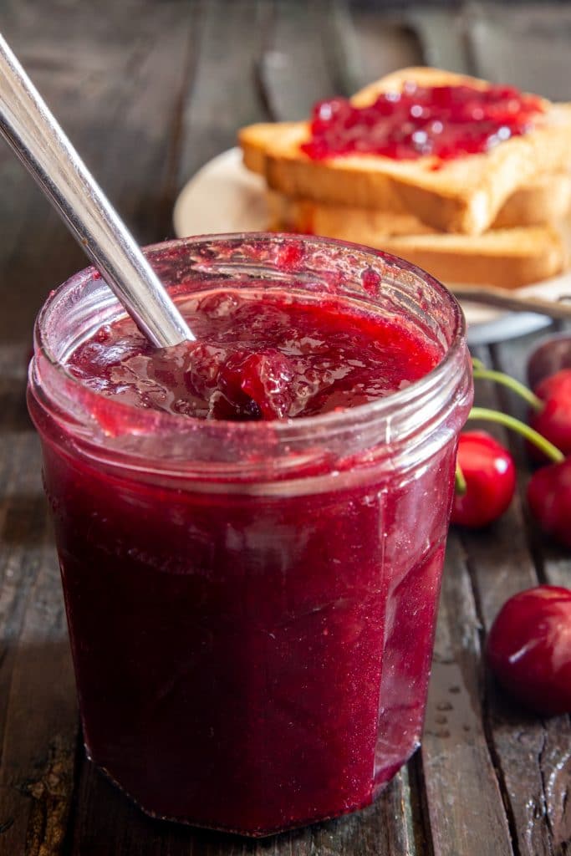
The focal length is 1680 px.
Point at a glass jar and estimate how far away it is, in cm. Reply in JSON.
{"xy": [251, 556], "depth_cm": 28.5}
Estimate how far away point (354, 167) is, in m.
0.541
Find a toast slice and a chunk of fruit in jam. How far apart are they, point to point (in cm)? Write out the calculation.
Toast slice: pixel (435, 247), depth ≈ 52.0 cm
Chunk of fruit in jam: pixel (254, 386), depth ≈ 29.2 cm
Difference in the image plane ≈ 7.1 cm
Depth difference = 52.0 - 29.2 = 22.8 cm
Distance = √(difference in the image plane² + depth difference²) = √(7.1² + 22.8²) = 23.9 cm
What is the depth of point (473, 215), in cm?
53.0
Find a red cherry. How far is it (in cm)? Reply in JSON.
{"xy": [483, 479], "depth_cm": 40.5}
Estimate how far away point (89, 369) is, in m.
0.311
